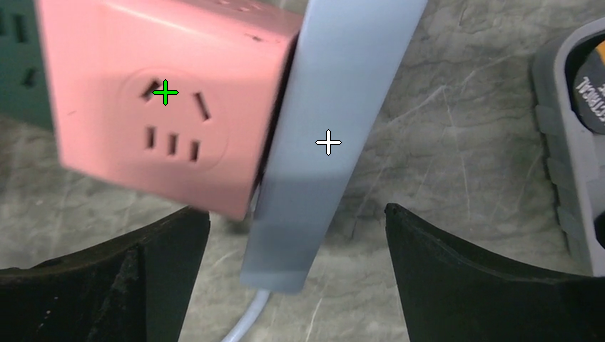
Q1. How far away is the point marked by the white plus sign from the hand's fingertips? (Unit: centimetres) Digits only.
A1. 6.3

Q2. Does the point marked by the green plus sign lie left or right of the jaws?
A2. left

